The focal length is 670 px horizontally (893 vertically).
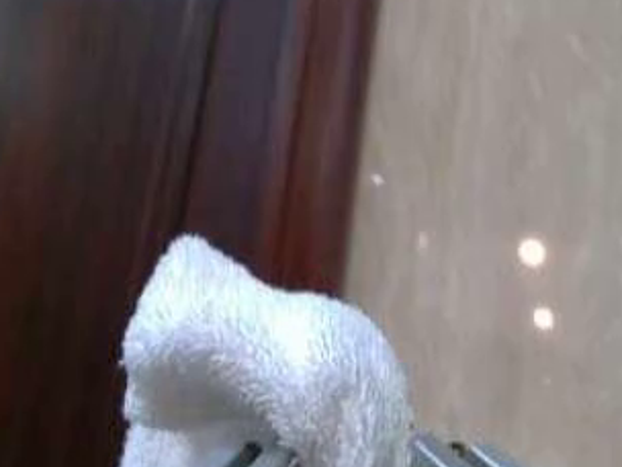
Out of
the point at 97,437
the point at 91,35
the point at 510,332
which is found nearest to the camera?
the point at 510,332

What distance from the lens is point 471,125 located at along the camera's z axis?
38.0 cm

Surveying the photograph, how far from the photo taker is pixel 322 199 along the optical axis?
1.247 ft

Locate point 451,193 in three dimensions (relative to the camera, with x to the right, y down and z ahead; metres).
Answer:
(0.079, -0.017, 0.375)

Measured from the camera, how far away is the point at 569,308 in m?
0.342

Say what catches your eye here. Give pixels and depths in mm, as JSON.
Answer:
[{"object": "towel", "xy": [264, 363], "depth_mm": 175}]

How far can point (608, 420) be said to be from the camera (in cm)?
32.4

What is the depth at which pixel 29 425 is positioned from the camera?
547mm

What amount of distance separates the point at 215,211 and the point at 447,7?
0.227 meters

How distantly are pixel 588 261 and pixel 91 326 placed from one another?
1.274 feet

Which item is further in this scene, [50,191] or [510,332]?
[50,191]

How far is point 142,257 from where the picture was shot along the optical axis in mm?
547

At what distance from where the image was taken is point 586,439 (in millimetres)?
325

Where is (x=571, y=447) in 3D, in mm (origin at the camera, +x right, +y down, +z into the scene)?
(128, 79, 326)

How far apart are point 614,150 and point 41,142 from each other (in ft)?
1.602

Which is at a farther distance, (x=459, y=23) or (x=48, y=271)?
(x=48, y=271)

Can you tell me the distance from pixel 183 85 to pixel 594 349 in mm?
375

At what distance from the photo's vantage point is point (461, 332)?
0.357 m
